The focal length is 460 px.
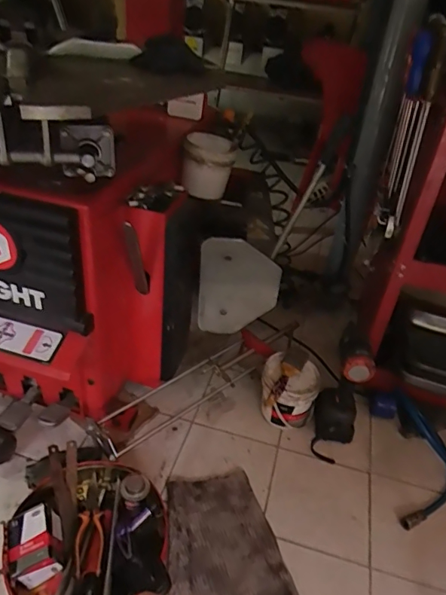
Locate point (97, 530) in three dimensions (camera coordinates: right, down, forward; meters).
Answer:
(-0.211, 0.392, 0.774)

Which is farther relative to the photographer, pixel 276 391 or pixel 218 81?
pixel 276 391

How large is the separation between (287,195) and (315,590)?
928 millimetres

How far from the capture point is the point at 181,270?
2.931 feet

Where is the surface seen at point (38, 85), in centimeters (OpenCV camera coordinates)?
(-25.0, -28.6, 62.1)

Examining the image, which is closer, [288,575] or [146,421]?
[288,575]

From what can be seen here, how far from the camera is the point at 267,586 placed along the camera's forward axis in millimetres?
765

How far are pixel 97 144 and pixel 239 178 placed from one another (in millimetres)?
672

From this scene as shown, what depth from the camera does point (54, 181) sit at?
707 mm

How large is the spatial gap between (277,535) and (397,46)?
109.5cm

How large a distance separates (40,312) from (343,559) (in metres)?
0.702

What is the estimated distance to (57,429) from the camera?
36.71 inches

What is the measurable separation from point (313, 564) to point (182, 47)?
0.974m

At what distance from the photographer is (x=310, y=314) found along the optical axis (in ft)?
4.629

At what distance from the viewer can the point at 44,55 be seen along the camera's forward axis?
726mm

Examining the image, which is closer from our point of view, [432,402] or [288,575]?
[288,575]

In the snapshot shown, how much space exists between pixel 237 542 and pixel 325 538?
16.4 cm

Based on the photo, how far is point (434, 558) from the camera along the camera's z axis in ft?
2.738

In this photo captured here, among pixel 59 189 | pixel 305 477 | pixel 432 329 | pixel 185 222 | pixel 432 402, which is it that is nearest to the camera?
pixel 59 189

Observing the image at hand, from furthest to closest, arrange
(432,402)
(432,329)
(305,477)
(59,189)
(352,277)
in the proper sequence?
(352,277)
(432,329)
(432,402)
(305,477)
(59,189)

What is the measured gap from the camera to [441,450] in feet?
3.262

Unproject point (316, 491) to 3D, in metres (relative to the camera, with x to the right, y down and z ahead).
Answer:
(0.183, 0.382, 0.906)

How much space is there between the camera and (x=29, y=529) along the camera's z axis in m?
0.723
